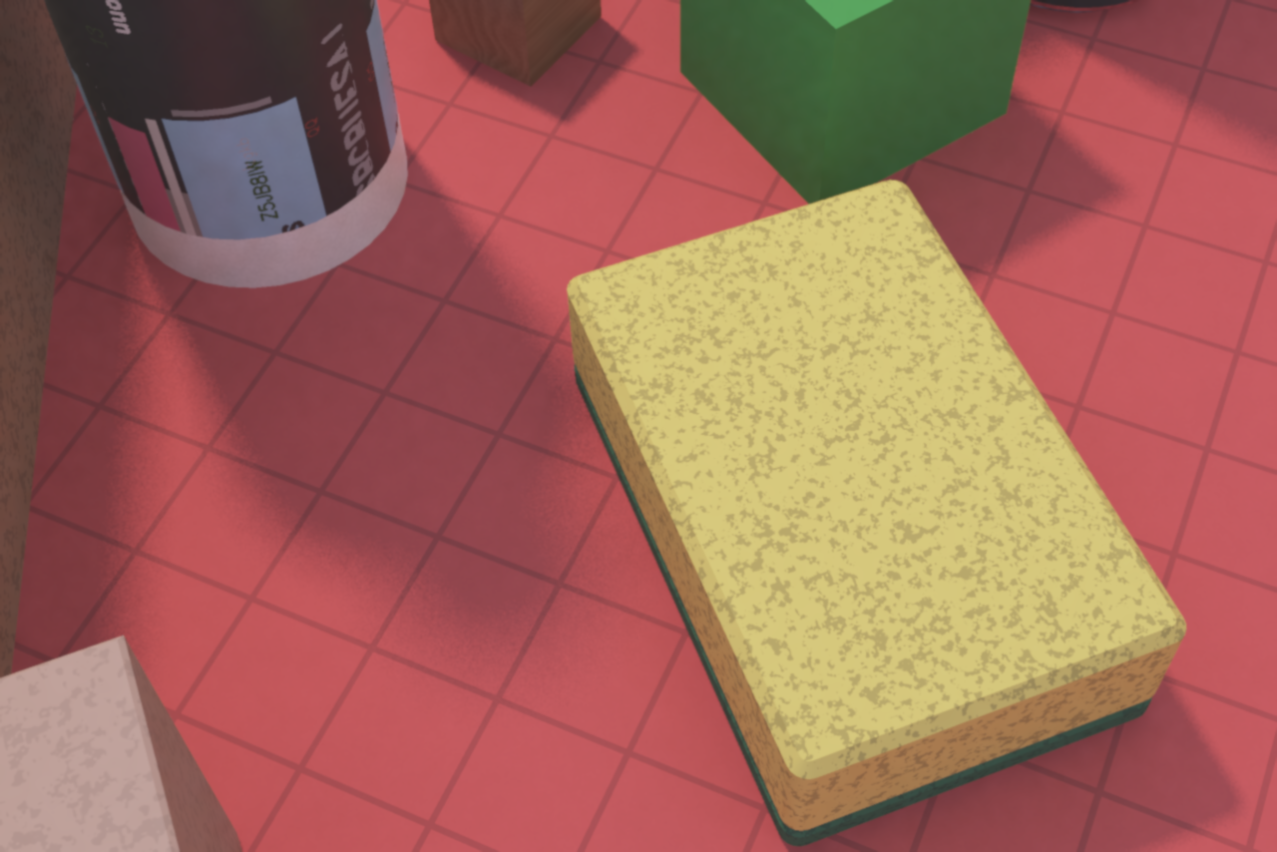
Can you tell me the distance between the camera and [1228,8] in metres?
0.392

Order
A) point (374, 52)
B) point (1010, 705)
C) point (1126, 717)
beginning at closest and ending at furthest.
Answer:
point (1010, 705), point (1126, 717), point (374, 52)

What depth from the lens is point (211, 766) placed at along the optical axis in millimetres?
292

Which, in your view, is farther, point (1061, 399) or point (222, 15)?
point (1061, 399)

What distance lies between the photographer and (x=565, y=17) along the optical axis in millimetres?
380

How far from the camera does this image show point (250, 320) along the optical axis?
34.7 centimetres

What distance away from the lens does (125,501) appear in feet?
1.059

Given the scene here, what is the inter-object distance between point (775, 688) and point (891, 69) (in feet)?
0.443

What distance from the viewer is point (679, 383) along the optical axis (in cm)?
29.8

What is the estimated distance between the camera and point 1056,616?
270 millimetres

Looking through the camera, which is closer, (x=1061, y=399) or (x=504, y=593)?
(x=504, y=593)

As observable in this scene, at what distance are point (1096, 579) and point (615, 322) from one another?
94 millimetres

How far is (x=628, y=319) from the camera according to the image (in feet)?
1.003

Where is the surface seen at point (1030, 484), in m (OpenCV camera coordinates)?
(0.065, 0.010, 0.284)

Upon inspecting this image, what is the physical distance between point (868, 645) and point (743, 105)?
0.141 meters

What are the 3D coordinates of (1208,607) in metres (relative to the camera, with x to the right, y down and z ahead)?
(0.101, 0.032, 0.305)

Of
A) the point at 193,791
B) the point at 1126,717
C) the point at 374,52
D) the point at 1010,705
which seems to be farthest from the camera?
the point at 374,52

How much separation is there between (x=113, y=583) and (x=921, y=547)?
0.477 ft

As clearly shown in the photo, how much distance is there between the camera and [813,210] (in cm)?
31.9

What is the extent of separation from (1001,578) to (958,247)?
0.100 m

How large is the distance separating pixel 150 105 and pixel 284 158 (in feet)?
0.088

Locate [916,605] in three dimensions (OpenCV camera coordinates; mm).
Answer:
(44, 28, 272)
